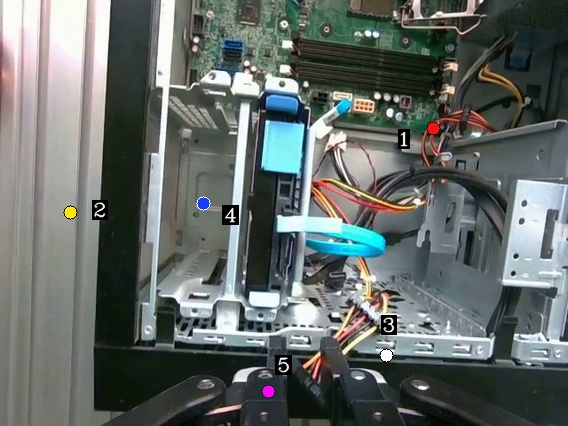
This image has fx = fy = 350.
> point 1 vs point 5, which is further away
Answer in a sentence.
My answer is point 1.
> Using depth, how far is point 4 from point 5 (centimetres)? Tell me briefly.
Roughly 25.5 centimeters.
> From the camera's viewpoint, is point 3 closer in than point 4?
yes
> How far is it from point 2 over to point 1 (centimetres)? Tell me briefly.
Best guess: 35.0 centimeters.
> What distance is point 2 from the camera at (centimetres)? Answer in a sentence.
The camera is 33.4 centimeters from point 2.
